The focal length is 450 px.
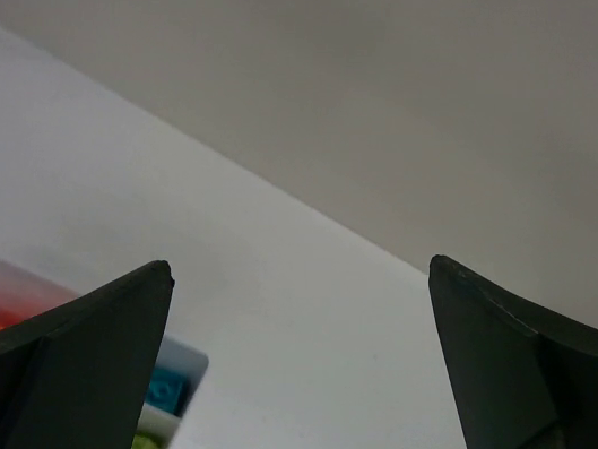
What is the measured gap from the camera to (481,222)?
22.41 inches

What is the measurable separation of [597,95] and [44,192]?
1.976 feet

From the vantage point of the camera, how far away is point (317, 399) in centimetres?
51.3

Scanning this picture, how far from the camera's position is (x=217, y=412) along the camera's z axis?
0.468 m

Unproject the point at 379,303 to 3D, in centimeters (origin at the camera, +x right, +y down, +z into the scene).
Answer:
(11.2, 10.9, 62.0)

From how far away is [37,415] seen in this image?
0.267ft

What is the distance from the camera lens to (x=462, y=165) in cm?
52.0

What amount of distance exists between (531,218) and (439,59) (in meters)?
0.236

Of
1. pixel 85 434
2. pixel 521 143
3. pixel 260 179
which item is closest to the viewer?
pixel 85 434

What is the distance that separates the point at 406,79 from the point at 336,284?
0.283 metres

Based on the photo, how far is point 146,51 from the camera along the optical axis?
0.571m

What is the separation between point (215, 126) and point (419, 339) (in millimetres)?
408

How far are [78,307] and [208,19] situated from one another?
478 millimetres

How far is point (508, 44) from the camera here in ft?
1.340

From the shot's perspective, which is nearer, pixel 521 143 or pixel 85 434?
pixel 85 434

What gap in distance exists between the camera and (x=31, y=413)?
0.260ft

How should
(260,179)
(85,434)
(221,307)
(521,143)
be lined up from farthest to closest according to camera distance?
(260,179) → (221,307) → (521,143) → (85,434)

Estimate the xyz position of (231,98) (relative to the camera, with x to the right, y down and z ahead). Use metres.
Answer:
(-0.087, -0.162, 0.576)

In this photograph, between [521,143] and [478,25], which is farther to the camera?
[521,143]

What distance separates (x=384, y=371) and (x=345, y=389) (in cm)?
6.3

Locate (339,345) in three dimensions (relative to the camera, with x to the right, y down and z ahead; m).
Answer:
(0.051, 0.151, 0.562)

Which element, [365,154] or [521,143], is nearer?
[521,143]

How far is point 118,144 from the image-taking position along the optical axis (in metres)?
0.607
